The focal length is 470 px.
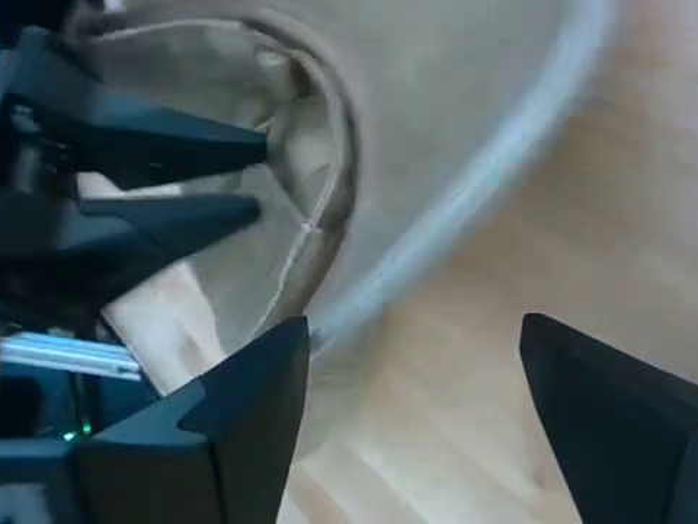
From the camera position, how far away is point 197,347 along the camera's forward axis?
0.33 m

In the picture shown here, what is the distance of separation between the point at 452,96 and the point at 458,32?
1.7 cm

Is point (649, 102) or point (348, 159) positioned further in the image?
point (348, 159)

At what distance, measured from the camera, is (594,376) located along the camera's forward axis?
0.245 ft

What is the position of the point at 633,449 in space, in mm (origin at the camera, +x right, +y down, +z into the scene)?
(41, 27, 66)

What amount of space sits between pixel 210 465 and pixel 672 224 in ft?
0.34

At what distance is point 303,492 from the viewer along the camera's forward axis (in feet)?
0.86

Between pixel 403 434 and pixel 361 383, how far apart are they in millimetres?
27

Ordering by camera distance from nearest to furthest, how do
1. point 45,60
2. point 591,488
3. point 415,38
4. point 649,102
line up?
1. point 591,488
2. point 649,102
3. point 415,38
4. point 45,60

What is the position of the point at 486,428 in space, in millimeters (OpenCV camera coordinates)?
(46, 56, 155)

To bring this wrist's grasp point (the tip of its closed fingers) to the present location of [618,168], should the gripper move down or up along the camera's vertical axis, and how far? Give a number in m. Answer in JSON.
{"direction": "up", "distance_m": 0.041}

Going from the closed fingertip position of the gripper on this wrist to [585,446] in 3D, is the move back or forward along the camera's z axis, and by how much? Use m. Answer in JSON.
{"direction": "back", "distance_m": 0.030}

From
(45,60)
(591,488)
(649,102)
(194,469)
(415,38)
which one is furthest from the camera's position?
(45,60)

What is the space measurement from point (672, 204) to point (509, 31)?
58 millimetres

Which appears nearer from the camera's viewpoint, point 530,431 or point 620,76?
point 620,76

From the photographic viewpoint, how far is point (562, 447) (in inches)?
3.40

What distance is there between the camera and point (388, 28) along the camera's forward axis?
0.14 meters

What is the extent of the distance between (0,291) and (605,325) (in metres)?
0.16

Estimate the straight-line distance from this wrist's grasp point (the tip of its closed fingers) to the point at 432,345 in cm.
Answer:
5.8

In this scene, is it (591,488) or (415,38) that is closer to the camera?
(591,488)

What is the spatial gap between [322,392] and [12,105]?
0.16 m

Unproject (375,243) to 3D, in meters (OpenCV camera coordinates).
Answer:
(0.010, -0.006, 0.166)

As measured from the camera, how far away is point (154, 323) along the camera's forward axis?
376 mm

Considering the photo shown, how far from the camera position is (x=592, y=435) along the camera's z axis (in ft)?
0.25

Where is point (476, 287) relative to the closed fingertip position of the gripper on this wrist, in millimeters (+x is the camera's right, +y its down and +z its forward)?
(22, -11, 37)

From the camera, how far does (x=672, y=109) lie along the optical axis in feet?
0.32

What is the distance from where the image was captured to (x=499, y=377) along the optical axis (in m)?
0.15
